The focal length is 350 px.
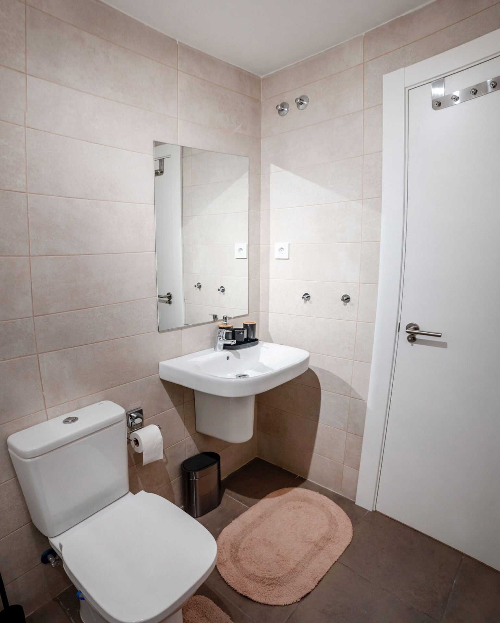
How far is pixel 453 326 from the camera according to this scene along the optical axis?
1.55m

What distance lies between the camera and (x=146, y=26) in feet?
5.00

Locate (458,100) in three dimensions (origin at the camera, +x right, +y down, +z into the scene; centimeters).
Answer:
(85, -86, 144)

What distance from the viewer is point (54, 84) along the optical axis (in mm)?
1288

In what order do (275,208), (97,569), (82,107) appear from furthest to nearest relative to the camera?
1. (275,208)
2. (82,107)
3. (97,569)

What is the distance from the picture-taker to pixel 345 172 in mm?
1788

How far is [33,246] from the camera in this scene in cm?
128

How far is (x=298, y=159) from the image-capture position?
77.0 inches

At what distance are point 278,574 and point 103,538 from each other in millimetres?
790

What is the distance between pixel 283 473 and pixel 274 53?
2.38 meters

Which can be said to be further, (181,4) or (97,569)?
(181,4)

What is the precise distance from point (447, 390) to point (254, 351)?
953 mm

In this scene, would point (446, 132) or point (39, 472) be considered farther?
point (446, 132)

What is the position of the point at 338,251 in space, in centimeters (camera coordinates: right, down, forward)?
(46, -31, 185)

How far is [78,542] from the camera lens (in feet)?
3.94

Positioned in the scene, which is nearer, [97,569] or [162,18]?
[97,569]

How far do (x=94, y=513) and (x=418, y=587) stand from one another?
53.6 inches

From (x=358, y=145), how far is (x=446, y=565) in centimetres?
198

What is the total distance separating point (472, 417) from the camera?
1546 millimetres

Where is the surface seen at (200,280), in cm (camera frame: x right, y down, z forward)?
(-27, -17, 192)

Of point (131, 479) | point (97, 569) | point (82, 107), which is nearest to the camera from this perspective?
point (97, 569)

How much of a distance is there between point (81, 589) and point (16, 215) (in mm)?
1212

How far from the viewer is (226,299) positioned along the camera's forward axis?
2045 millimetres
